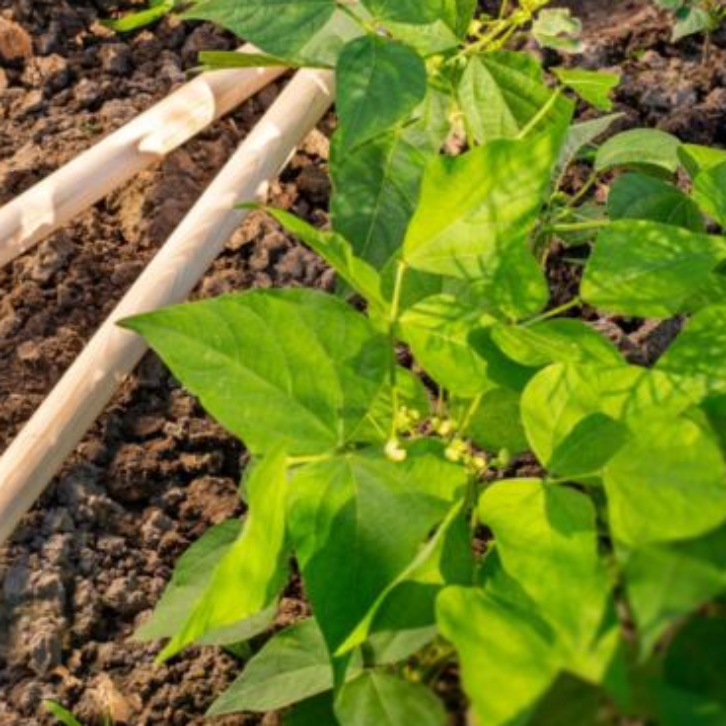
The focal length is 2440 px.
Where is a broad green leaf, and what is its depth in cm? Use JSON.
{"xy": [273, 363], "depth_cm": 108.1}
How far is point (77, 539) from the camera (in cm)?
122.2
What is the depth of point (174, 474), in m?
1.244
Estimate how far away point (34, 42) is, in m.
1.392
